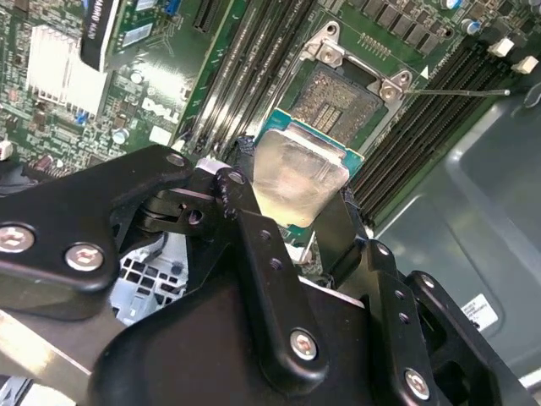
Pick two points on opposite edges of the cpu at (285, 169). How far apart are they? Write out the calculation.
Physical size ≈ 4.1 cm
Edges: (254, 151), (332, 196)
Size in pixels = sqrt((332 - 254)^2 + (196 - 151)^2) = 90 px
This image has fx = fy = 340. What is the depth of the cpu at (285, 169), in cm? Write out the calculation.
Distance from the camera = focal length * physical size / size in pixels = 340 * 4.1 / 90 = 15.5 cm
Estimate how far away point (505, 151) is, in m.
0.201
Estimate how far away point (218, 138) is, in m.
0.234
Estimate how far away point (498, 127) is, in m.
0.215
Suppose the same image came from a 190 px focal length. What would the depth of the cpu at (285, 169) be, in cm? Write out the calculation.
Distance from the camera = focal length * physical size / size in pixels = 190 * 4.1 / 90 = 8.7 cm
